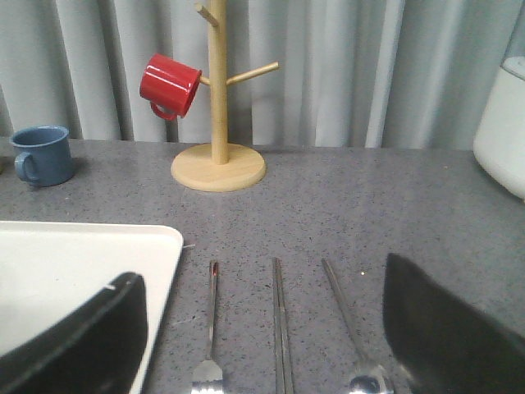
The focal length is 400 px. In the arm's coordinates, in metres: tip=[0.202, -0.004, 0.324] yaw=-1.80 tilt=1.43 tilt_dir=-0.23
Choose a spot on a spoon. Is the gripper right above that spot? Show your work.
Spoon: pixel (349, 329)
Where the gripper would land: below the picture
Error right in the picture ~ 0.070 m
Error up in the picture ~ 0.180 m
Picture right, in the arm's axes = (cos(yaw), sin(yaw)) = (cos(-1.80), sin(-1.80)) = (-0.227, -0.974)
Picture up, in the arm's axes = (-sin(yaw), cos(yaw)) = (0.974, -0.227)
Move = error right * picture right + error up * picture up = 0.070 * (-0.227, -0.974) + 0.180 * (0.974, -0.227) = (0.159, -0.109) m
New position = tip + move = (0.202, -0.004) + (0.159, -0.109) = (0.361, -0.113) m
Length of the move = sqrt(0.159**2 + (-0.109)**2) = 0.193 m
Lined up (within 0.02 m)? 0.193 >= 0.02, so no
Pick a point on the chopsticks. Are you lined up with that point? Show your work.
Chopsticks: pixel (280, 329)
Where the gripper would land: below the picture
Error right in the picture ~ 0.008 m
Error up in the picture ~ 0.178 m
Picture right, in the arm's axes = (cos(yaw), sin(yaw)) = (cos(-1.80), sin(-1.80)) = (-0.227, -0.974)
Picture up, in the arm's axes = (-sin(yaw), cos(yaw)) = (0.974, -0.227)
Move = error right * picture right + error up * picture up = 0.008 * (-0.227, -0.974) + 0.178 * (0.974, -0.227) = (0.172, -0.048) m
New position = tip + move = (0.202, -0.004) + (0.172, -0.048) = (0.374, -0.052) m
Length of the move = sqrt(0.172**2 + (-0.048)**2) = 0.179 m
Lined up (within 0.02 m)? 0.179 >= 0.02, so no
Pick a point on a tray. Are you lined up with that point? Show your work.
Tray: pixel (66, 263)
Where the gripper would land: below the picture
Error right in the picture ~ -0.221 m
Error up in the picture ~ 0.260 m
Picture right, in the arm's axes = (cos(yaw), sin(yaw)) = (cos(-1.80), sin(-1.80)) = (-0.227, -0.974)
Picture up, in the arm's axes = (-sin(yaw), cos(yaw)) = (0.974, -0.227)
Move = error right * picture right + error up * picture up = -0.221 * (-0.227, -0.974) + 0.260 * (0.974, -0.227) = (0.303, 0.156) m
New position = tip + move = (0.202, -0.004) + (0.303, 0.156) = (0.505, 0.152) m
Length of the move = sqrt(0.303**2 + 0.156**2) = 0.341 m
Lined up (within 0.02 m)? 0.341 >= 0.02, so no
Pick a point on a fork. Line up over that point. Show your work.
Fork: pixel (211, 329)
Where the gripper would land: below the picture
Error right in the picture ~ -0.056 m
Error up in the picture ~ 0.175 m
Picture right, in the arm's axes = (cos(yaw), sin(yaw)) = (cos(-1.80), sin(-1.80)) = (-0.227, -0.974)
Picture up, in the arm's axes = (-sin(yaw), cos(yaw)) = (0.974, -0.227)
Move = error right * picture right + error up * picture up = -0.056 * (-0.227, -0.974) + 0.175 * (0.974, -0.227) = (0.183, 0.015) m
New position = tip + move = (0.202, -0.004) + (0.183, 0.015) = (0.385, 0.011) m
Length of the move = sqrt(0.183**2 + 0.015**2) = 0.184 m
Lined up to begin with (within 0.02 m)? 0.184 >= 0.02, so no
